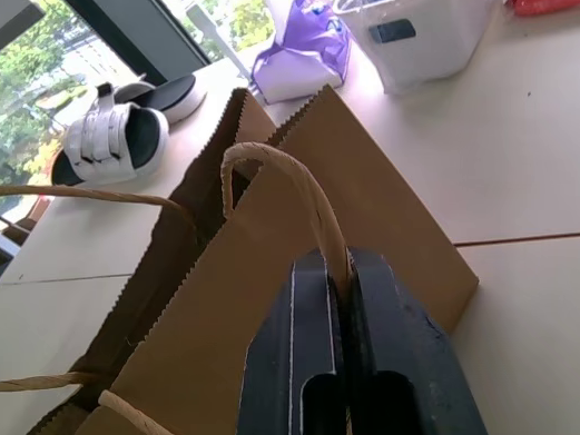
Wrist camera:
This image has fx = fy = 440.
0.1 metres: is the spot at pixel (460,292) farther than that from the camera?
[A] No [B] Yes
B
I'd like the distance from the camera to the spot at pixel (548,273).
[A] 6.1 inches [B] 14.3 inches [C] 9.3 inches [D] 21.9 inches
C
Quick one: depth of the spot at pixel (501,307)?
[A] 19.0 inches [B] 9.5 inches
B
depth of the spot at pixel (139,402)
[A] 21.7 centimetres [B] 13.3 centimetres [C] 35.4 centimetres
B
